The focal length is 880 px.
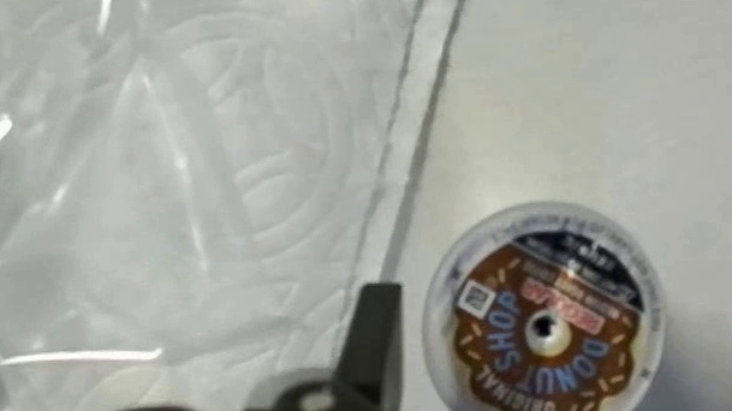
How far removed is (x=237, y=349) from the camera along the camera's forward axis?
0.718ft

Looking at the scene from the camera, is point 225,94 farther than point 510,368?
Yes

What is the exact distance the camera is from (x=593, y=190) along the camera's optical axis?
214mm

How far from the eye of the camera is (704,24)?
8.18 inches

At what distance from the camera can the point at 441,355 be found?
174 mm

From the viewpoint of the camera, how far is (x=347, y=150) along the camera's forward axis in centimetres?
21.4

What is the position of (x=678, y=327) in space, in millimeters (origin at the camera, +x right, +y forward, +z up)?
(79, 215, -31)

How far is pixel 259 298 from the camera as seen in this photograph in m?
0.218

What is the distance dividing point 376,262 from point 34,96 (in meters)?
0.089

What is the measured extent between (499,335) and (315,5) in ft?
0.299

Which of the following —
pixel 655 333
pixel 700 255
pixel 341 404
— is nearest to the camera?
pixel 341 404

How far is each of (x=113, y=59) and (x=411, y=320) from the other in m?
0.094

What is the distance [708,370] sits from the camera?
216 millimetres

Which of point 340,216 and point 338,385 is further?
point 340,216

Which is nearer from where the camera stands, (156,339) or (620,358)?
(620,358)

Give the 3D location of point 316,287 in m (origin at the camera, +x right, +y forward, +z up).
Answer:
(-0.012, 0.217, -0.020)

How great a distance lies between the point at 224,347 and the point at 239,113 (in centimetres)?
5.7

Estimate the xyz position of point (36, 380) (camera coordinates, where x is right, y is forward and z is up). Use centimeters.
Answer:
(-7.9, 22.3, -4.2)

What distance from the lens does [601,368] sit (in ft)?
0.566

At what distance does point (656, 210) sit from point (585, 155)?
0.075 feet

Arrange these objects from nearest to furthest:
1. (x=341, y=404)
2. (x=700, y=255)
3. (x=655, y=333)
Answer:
(x=341, y=404)
(x=655, y=333)
(x=700, y=255)

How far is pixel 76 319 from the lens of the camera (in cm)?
22.1
